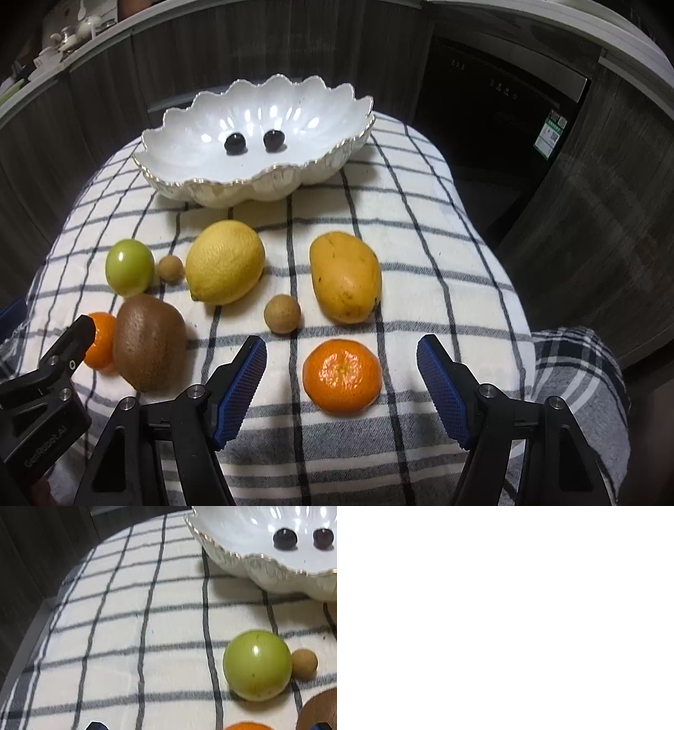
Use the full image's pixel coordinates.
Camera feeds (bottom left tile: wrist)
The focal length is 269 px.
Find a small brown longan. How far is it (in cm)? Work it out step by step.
Location: (304, 663)
Opposite edges: (304, 648), (304, 679)
Size in pixels = 679 - 648 = 31 px
Real size ≈ 2.3 cm
Depth = focal length · real size / size in pixels = 269 · 2.3 / 31 = 20.0 cm
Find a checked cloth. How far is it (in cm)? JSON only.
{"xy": [133, 634], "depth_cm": 25.5}
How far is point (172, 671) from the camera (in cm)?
22.1
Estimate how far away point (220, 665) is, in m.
0.220
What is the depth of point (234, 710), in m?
0.191
